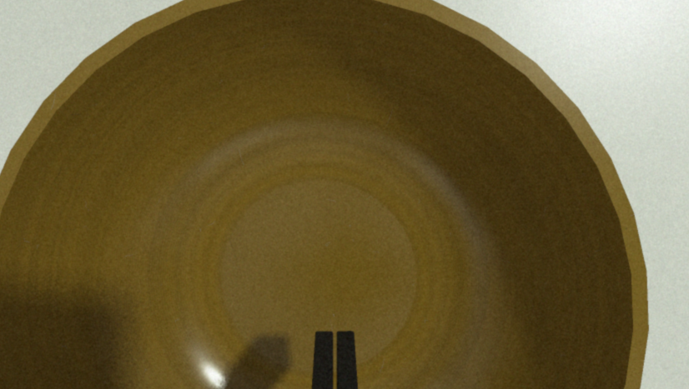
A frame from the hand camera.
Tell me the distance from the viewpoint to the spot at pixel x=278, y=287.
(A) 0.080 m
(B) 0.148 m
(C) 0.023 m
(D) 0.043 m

B

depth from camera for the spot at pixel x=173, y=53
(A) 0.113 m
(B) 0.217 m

A

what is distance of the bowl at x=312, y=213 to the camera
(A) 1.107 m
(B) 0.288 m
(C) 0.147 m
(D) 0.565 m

C

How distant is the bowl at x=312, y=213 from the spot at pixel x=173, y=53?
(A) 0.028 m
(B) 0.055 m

B

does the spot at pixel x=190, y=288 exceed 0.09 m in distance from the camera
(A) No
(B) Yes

B

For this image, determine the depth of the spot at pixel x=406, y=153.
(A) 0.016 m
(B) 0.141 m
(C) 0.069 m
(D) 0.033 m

B

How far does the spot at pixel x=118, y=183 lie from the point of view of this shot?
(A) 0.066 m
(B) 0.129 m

B

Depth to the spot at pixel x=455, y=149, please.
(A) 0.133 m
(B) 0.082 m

A

